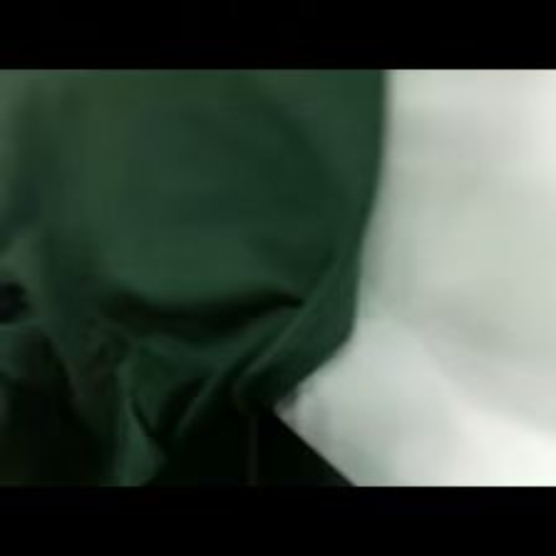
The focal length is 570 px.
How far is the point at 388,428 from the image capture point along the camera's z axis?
0.530ft

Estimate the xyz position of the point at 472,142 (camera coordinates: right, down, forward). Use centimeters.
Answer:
(5.0, -3.6, 12.4)

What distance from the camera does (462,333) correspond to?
14.0 centimetres

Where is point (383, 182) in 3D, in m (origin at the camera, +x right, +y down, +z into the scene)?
(0.035, -0.031, 0.140)

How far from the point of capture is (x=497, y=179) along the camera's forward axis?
0.405 feet

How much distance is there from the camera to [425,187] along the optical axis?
134mm

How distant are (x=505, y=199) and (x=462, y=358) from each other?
0.041 m

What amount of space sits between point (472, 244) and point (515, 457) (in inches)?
2.19

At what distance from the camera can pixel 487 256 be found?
0.427 feet

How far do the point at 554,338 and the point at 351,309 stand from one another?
0.163ft

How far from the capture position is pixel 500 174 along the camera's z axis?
123mm

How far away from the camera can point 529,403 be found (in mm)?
135

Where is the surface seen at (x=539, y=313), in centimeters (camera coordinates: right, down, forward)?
(6.7, 0.1, 12.7)

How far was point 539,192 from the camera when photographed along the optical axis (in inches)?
4.70

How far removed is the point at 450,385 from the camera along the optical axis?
0.147 metres

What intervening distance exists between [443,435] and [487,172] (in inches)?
2.77

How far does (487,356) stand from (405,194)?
0.044 metres
